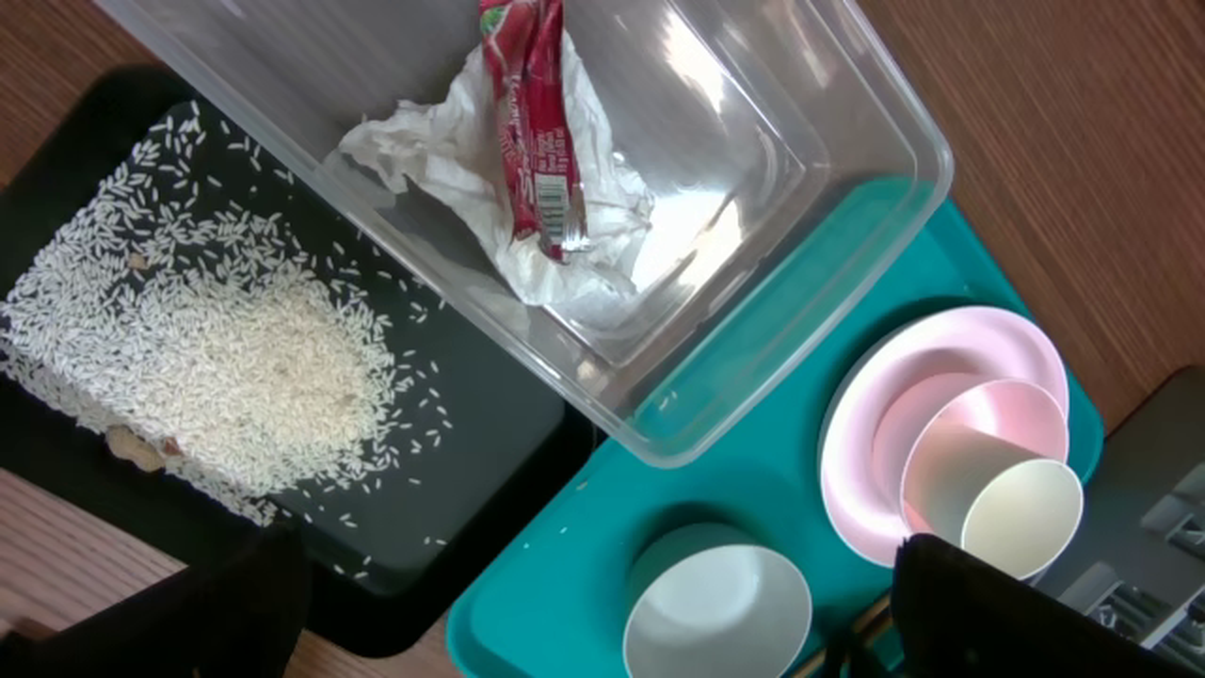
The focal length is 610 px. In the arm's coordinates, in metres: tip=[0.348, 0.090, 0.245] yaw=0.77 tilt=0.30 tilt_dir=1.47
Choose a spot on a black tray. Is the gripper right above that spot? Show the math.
Black tray: at (499, 468)
Where the gripper would land: (502, 296)
Offset right in the picture ≈ -0.003 m
Offset up in the picture ≈ -0.109 m
Picture right, in the arm's axes = (cos(yaw), sin(yaw)) = (cos(0.77), sin(0.77)) = (0.718, 0.696)
Picture up, in the arm's axes = (-sin(yaw), cos(yaw)) = (-0.696, 0.718)
Move = offset right × picture right + offset up × picture up = -0.003 × (0.718, 0.696) + (-0.109) × (-0.696, 0.718) = (0.074, -0.080) m
New position = tip + move = (0.348, 0.090) + (0.074, -0.080) = (0.422, 0.010) m
Length of the move = √(0.074² + (-0.080)²) = 0.109 m
Lined up (within 0.02 m)? 0.109 ≥ 0.02, so no
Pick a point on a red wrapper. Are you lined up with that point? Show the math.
Red wrapper: at (524, 44)
Where the gripper would land: (502, 296)
Offset right in the picture ≈ 0.013 m
Offset up in the picture ≈ 0.113 m
Picture right, in the arm's axes = (cos(yaw), sin(yaw)) = (cos(0.77), sin(0.77)) = (0.718, 0.696)
Picture up, in the arm's axes = (-sin(yaw), cos(yaw)) = (-0.696, 0.718)
Move = offset right × picture right + offset up × picture up = 0.013 × (0.718, 0.696) + 0.113 × (-0.696, 0.718) = (-0.069, 0.090) m
New position = tip + move = (0.348, 0.090) + (-0.069, 0.090) = (0.279, 0.180) m
Length of the move = √((-0.069)² + 0.090²) = 0.113 m
Lined up (within 0.02 m)? 0.113 ≥ 0.02, so no
